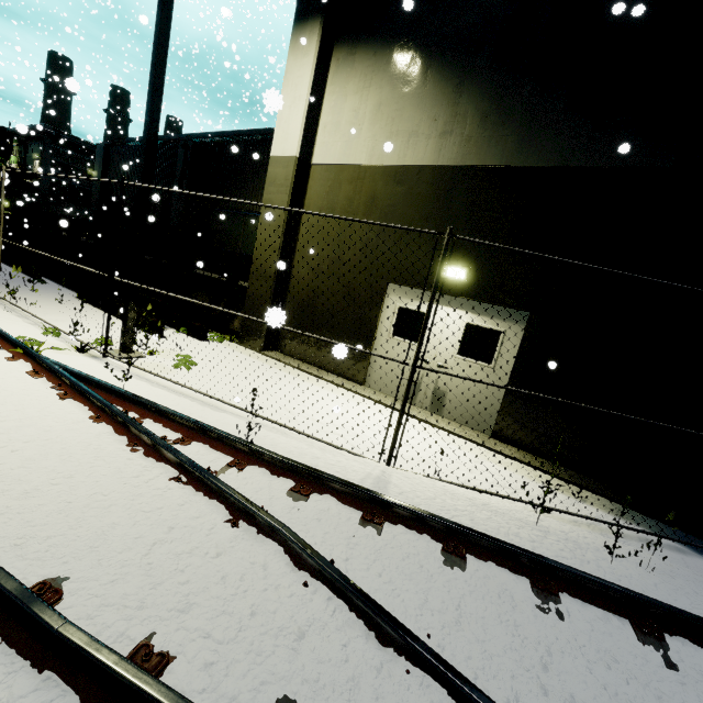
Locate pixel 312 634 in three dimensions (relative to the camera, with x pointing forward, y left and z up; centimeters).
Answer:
(209, 23, -168)

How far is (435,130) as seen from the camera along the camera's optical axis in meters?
7.23

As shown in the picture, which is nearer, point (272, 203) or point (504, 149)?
point (504, 149)

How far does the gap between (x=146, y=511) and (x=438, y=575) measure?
7.70 ft

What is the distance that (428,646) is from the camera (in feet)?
6.70

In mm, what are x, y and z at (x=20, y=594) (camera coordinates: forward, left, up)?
(1763, 1661, -1220)

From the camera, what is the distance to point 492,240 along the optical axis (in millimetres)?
6688

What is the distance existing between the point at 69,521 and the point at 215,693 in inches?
65.5

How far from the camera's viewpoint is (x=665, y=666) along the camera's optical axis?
2.41 metres

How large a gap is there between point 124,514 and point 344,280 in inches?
266

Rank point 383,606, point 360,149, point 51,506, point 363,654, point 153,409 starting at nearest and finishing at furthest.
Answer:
point 363,654 < point 383,606 < point 51,506 < point 153,409 < point 360,149

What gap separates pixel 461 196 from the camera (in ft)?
22.9

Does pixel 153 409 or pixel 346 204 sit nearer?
pixel 153 409

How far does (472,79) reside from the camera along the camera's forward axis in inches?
268

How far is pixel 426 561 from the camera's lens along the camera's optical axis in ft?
9.36

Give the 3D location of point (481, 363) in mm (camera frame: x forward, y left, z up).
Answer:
(6926, -2565, -227)

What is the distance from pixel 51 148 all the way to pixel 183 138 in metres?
57.0

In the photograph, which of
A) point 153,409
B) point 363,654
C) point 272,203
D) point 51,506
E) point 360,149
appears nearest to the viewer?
point 363,654

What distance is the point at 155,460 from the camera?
11.3ft

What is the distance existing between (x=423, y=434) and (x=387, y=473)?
2.29 meters

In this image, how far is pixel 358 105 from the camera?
8.21m

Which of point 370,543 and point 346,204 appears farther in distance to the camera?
point 346,204

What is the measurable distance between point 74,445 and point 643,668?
493cm
